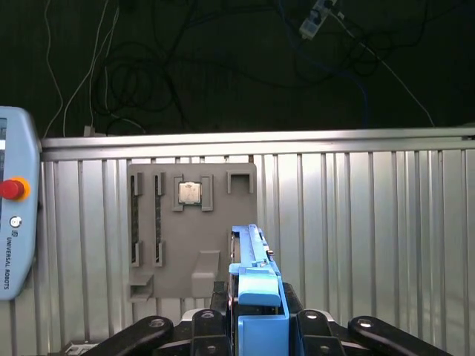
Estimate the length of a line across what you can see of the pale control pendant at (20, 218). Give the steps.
Physical size ≈ 27.9 cm
Opposite edges: (20, 108), (20, 291)
Size in pixels = 291 − 108 = 183 px
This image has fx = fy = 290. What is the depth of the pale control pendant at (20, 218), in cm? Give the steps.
Distance = focal length × physical size / size in pixels = 290 × 27.9 / 183 = 44.2 cm
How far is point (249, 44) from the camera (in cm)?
130.7
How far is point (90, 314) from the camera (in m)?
0.48
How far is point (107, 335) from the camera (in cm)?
48.0
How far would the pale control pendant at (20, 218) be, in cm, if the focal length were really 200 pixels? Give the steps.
Distance = focal length × physical size / size in pixels = 200 × 27.9 / 183 = 30.5 cm
